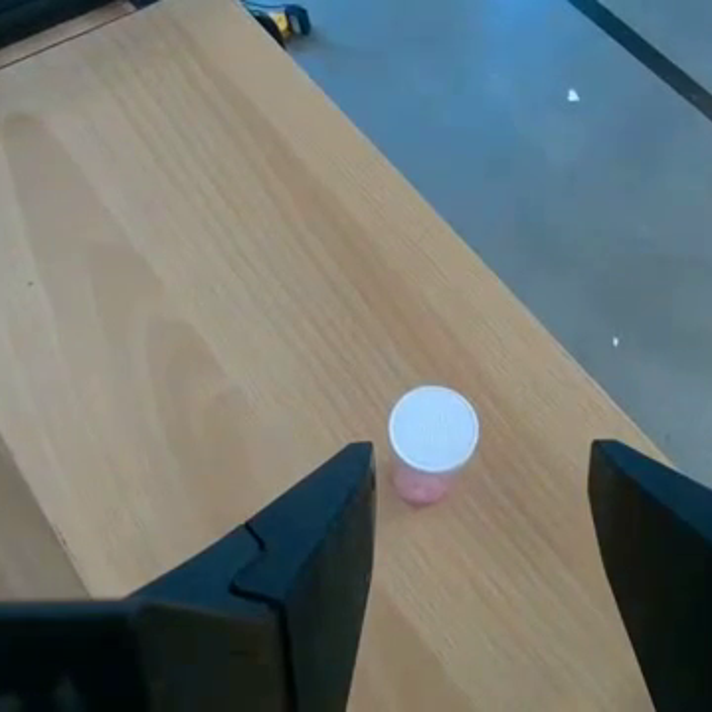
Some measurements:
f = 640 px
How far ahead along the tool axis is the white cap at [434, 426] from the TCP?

7.1 centimeters

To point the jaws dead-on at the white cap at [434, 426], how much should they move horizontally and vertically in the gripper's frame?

1.0 centimeters left / 2.8 centimeters down

